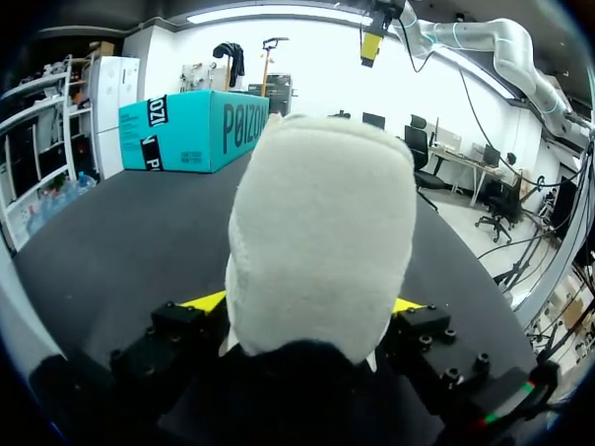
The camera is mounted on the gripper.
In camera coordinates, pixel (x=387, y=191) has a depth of 0.05 m.
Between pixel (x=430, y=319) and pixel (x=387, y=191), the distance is 0.05 m.
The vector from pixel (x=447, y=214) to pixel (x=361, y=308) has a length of 2.90 m.
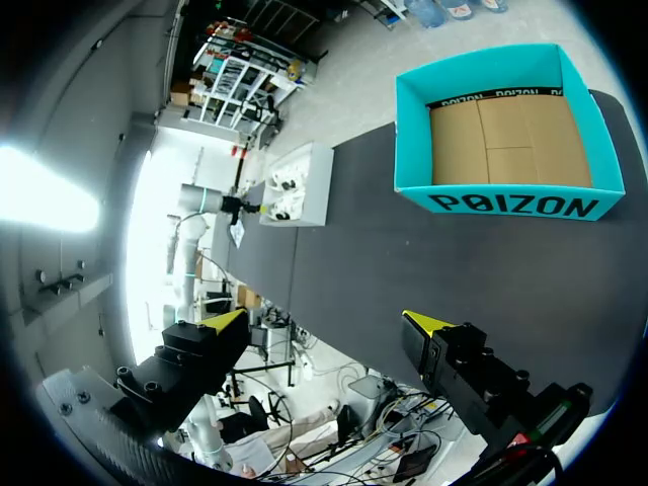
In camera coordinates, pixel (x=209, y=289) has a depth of 4.44 m.
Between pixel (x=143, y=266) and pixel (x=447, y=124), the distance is 5.23 m.
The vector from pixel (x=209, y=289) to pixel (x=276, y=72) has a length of 4.70 m.
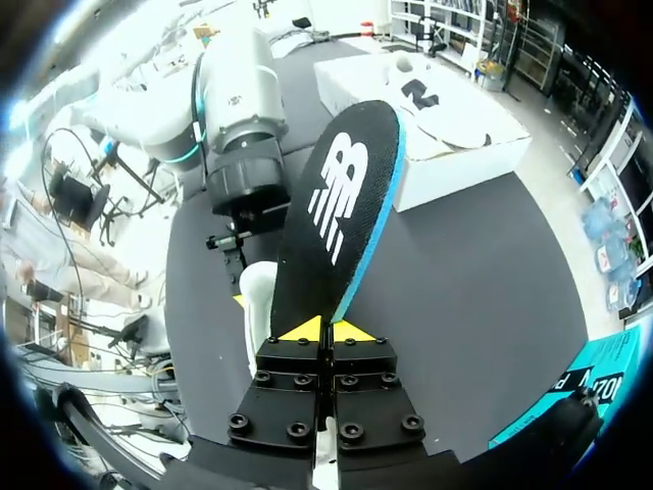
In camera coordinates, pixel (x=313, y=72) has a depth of 0.56 m.
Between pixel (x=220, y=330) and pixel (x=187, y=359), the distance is 0.09 m.
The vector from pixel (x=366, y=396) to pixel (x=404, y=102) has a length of 0.50 m.
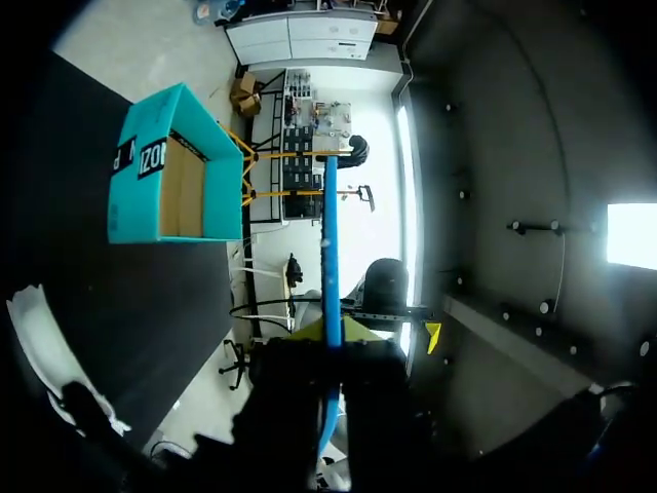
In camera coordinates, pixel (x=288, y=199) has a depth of 2.68 m.
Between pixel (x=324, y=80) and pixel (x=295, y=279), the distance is 3.08 m.
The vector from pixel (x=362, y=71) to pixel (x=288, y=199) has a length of 2.28 m.
